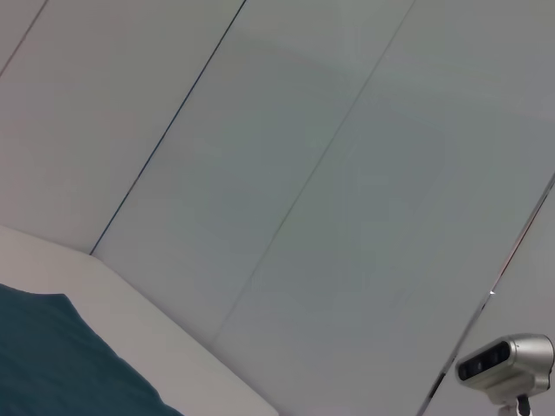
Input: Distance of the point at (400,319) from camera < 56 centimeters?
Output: no
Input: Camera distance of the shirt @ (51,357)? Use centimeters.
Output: It's 60.1 centimeters away.
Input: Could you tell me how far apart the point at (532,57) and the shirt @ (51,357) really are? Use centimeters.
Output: Roughly 87.2 centimeters in a straight line.
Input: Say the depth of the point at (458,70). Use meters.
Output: About 0.979 meters from the camera.
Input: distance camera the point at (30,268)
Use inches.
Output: Looks like 34.3 inches.
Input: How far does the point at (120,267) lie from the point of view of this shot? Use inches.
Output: Maybe 46.6 inches.
